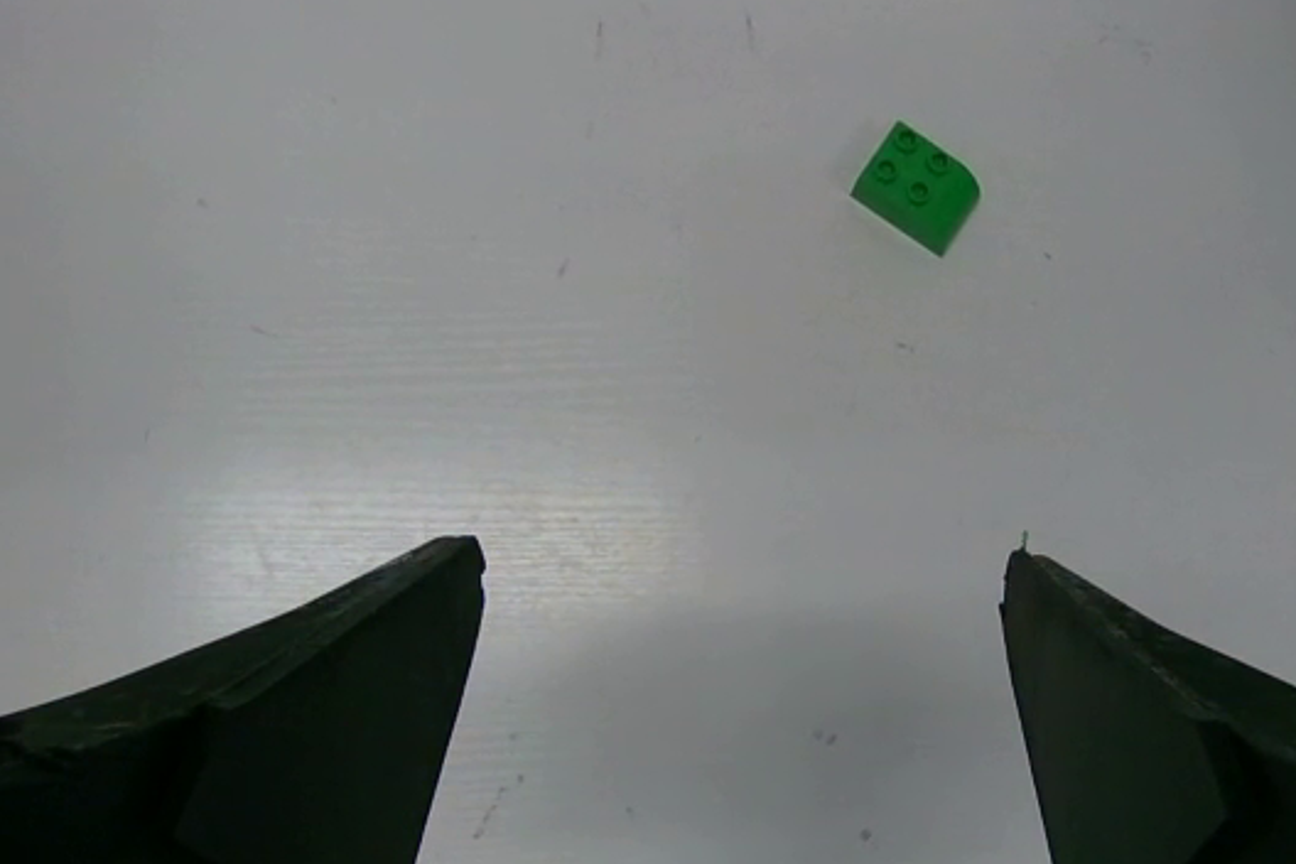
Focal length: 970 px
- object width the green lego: 0.05 m
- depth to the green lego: 0.39 m
